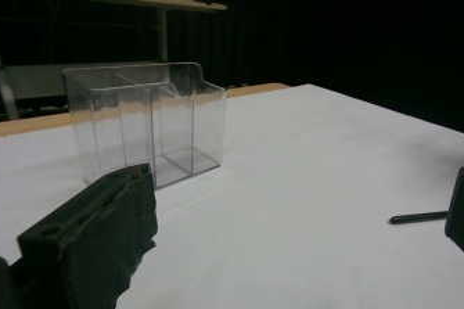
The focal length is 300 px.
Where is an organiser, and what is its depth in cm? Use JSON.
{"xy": [147, 110], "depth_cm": 24.3}
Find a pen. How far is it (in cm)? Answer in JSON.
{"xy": [438, 215], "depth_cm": 30.7}
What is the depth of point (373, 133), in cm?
50.5
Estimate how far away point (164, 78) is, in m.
0.310
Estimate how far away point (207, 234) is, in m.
0.243
